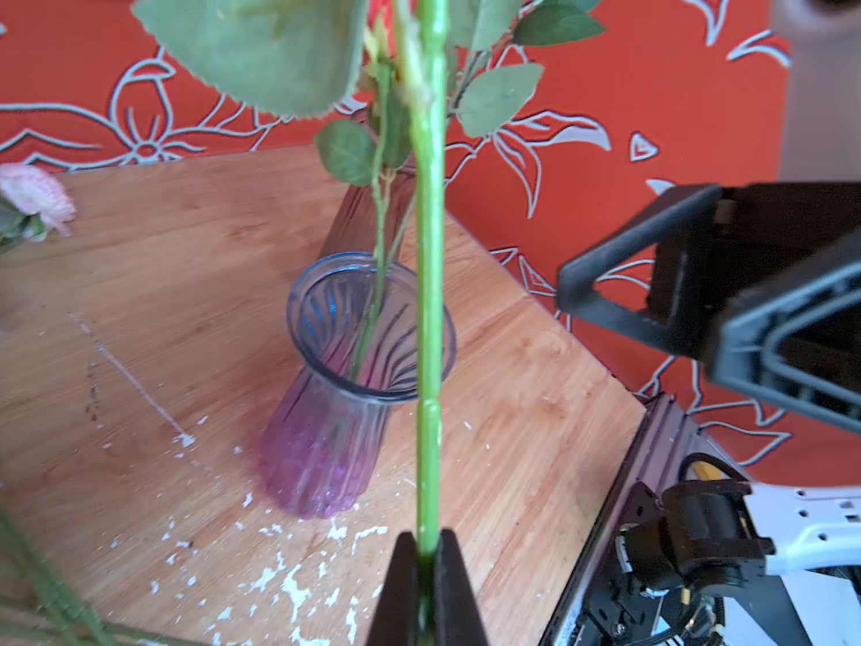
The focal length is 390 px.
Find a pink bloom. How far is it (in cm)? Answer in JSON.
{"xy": [26, 184], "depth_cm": 37.1}
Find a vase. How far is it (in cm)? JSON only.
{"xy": [327, 423], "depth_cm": 25.0}
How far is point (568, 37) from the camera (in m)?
0.21
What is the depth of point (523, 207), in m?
0.73
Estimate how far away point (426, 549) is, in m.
0.08
